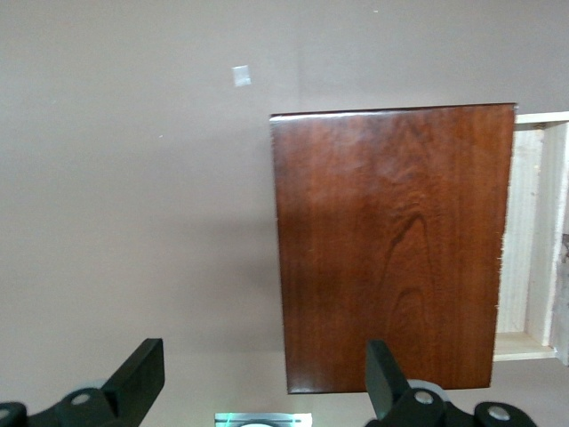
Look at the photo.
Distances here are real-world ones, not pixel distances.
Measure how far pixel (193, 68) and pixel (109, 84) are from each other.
140 millimeters.

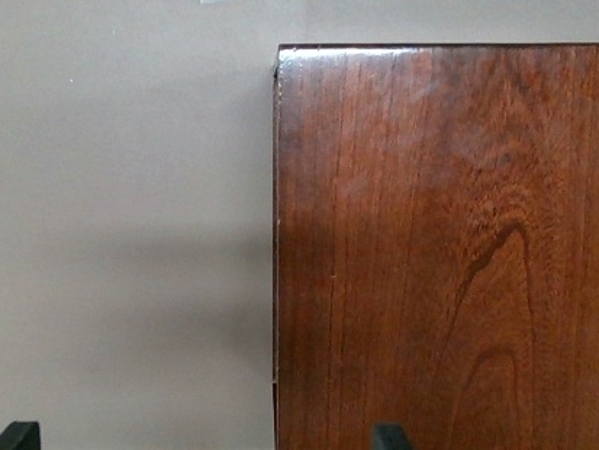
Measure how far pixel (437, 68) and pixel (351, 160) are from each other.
77 millimeters.

